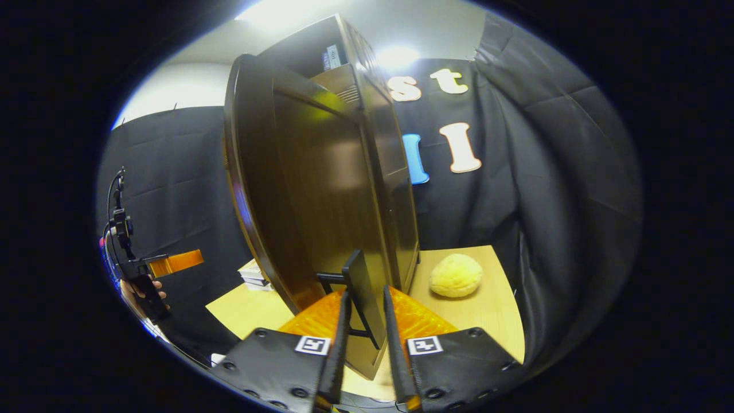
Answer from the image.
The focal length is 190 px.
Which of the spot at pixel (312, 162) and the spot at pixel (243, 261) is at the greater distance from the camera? the spot at pixel (243, 261)
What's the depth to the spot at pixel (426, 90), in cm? 81.9 cm
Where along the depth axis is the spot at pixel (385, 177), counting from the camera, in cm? 35.7 cm
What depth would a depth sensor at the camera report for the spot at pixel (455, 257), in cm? 53.5 cm
